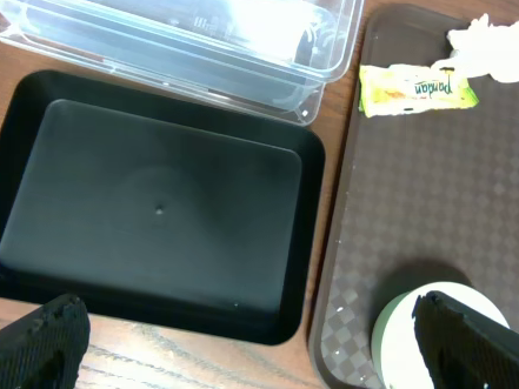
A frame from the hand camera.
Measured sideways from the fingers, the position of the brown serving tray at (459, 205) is 21.4 cm to the right.
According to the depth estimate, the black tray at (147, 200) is 34.5 cm from the camera.
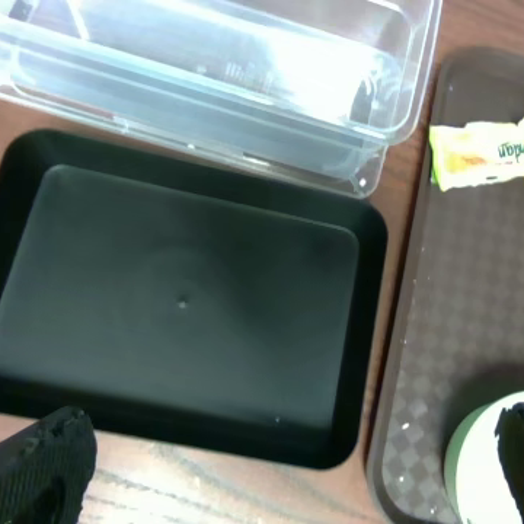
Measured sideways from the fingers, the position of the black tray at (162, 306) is 9.5 cm to the left.
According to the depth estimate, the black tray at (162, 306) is 34.2 cm from the camera.
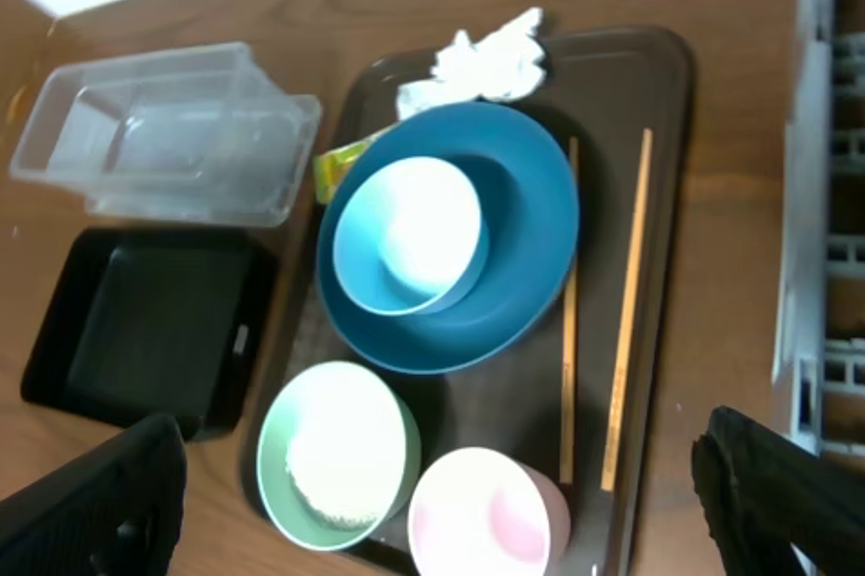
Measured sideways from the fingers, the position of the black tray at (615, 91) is 13.5 cm to the right.
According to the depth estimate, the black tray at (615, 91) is 43.9 cm from the camera.
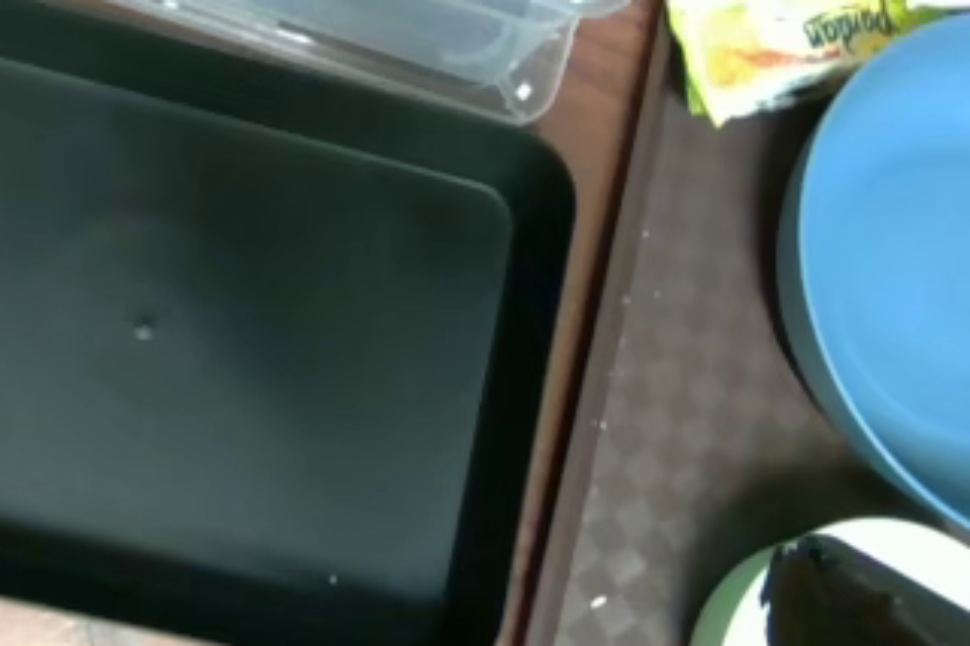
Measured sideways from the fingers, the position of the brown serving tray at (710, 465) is 13.5 cm to the right.
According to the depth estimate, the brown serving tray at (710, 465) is 36.3 cm from the camera.
